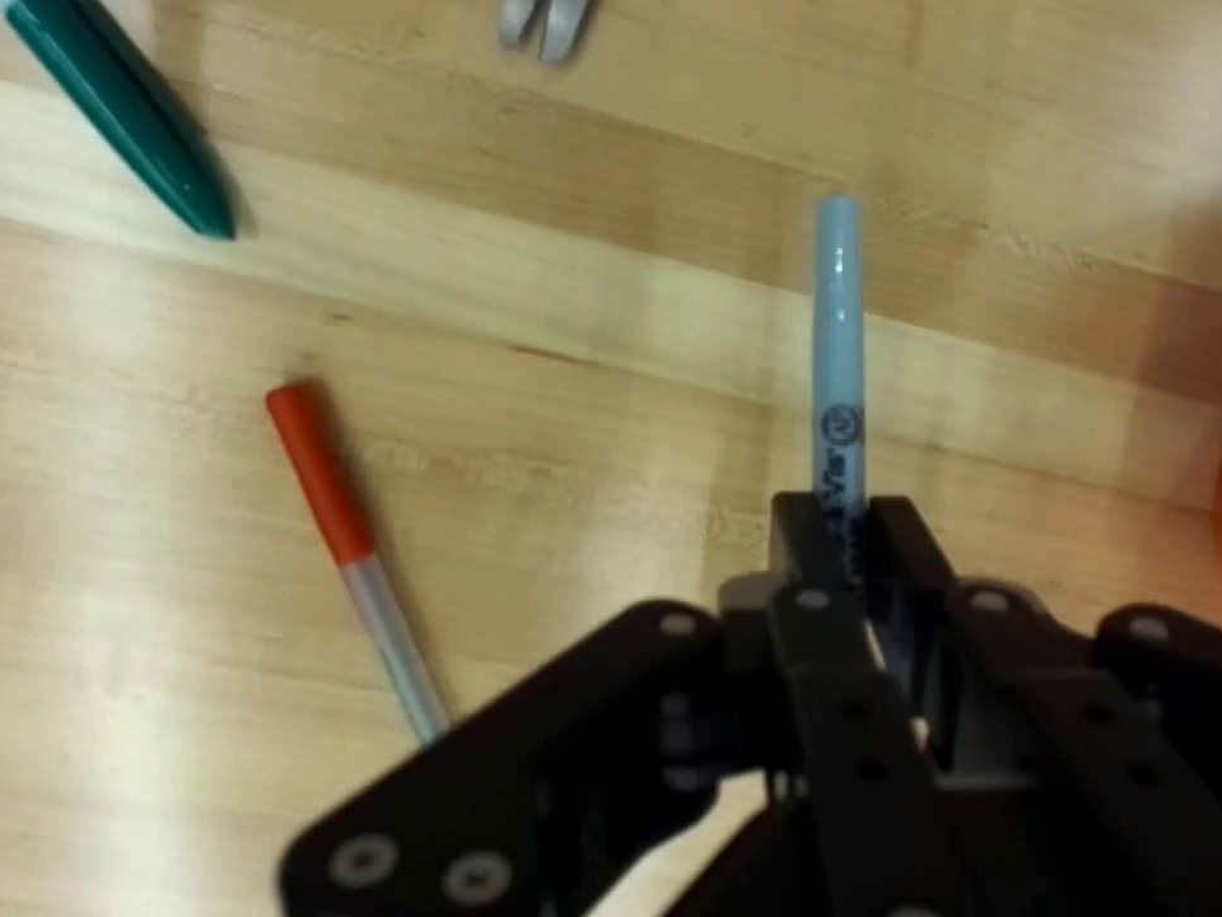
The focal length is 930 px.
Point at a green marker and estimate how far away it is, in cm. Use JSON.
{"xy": [99, 68], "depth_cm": 17.9}
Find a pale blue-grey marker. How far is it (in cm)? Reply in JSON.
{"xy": [835, 380], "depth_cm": 16.9}
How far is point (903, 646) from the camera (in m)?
0.15
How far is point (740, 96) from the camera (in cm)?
20.6
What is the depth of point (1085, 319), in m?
0.23
